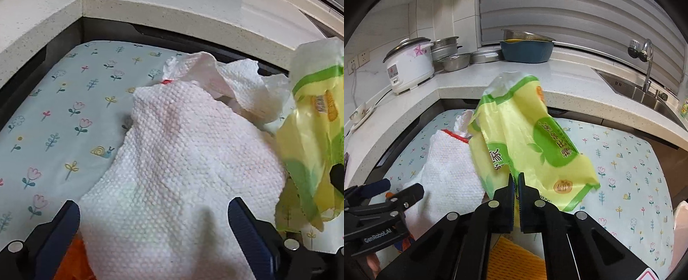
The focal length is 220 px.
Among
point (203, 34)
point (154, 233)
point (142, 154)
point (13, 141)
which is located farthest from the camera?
point (203, 34)

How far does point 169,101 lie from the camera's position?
16.9 cm

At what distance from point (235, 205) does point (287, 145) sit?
0.083 meters

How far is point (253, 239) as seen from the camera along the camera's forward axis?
82 millimetres

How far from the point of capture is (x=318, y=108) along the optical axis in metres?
0.137

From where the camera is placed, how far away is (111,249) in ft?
0.402

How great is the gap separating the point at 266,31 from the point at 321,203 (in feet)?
0.942

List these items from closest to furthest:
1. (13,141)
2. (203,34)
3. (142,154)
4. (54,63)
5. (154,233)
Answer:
(154,233) < (142,154) < (13,141) < (54,63) < (203,34)

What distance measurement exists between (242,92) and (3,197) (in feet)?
0.877

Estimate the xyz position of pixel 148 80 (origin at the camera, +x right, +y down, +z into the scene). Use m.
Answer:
(-0.031, -0.078, 0.282)

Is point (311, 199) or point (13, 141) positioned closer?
point (311, 199)

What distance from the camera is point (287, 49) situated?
11.62 inches

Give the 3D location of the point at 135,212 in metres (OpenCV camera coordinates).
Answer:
(-0.024, 0.049, 0.139)

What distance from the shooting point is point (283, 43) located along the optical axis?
0.294 meters

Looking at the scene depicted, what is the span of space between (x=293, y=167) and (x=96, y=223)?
153mm

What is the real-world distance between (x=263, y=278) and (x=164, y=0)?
37.1cm

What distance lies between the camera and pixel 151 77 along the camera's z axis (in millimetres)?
288

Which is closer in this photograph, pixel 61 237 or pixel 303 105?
pixel 61 237

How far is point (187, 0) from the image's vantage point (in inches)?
12.72

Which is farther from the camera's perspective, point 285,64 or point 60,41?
point 285,64

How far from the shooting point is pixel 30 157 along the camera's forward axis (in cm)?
18.5

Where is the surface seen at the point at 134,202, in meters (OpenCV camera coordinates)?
(-0.025, 0.043, 0.144)

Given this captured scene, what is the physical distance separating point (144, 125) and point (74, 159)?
8.1 centimetres
